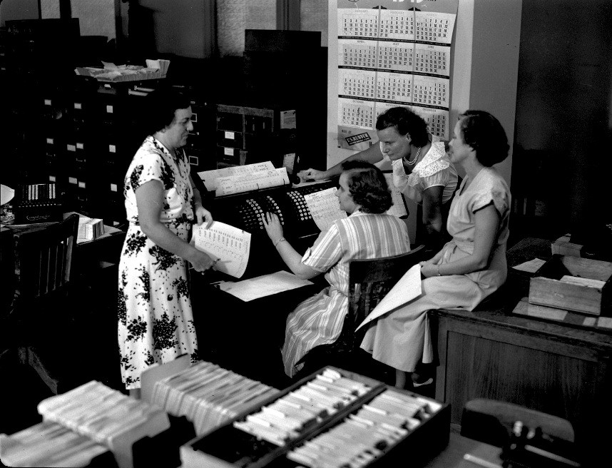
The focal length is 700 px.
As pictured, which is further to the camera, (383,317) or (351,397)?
(383,317)

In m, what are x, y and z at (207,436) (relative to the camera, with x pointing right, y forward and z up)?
(-0.23, 1.65, -0.47)

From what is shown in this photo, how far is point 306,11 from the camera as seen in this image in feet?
19.6

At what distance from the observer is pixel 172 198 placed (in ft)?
10.1

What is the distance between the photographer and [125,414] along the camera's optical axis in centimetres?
167

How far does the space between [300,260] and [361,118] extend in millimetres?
2373

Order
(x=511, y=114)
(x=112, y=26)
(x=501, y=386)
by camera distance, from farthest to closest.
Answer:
(x=112, y=26), (x=511, y=114), (x=501, y=386)

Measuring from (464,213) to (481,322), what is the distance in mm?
456

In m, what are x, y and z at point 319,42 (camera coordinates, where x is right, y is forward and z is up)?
(0.10, 5.36, 1.46)

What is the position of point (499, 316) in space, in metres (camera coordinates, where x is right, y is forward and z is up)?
(0.78, 2.84, -0.33)

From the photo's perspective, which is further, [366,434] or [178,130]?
[178,130]

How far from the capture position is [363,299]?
308 cm

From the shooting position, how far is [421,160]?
3.99 metres

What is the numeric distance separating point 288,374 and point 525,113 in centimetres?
272

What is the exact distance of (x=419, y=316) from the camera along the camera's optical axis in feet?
9.78

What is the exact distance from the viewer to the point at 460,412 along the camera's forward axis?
9.73 feet

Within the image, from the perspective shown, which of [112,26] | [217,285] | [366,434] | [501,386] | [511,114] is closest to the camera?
[366,434]

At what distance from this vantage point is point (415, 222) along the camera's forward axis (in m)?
5.21

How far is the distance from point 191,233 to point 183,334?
0.47 metres

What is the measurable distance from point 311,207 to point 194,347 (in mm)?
952

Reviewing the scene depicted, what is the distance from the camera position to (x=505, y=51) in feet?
15.4

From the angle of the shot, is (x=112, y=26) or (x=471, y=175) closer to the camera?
(x=471, y=175)

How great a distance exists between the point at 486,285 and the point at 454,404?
1.71 ft
